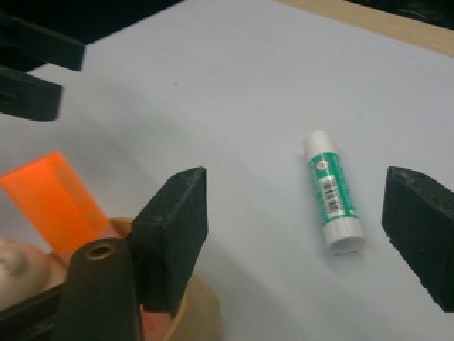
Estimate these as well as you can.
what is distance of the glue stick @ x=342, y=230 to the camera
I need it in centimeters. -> The camera is 19.2 cm from the glue stick @ x=342, y=230.
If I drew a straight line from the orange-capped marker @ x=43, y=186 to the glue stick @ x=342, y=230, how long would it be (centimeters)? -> Estimated: 15.6 cm.
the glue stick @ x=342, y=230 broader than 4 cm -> no
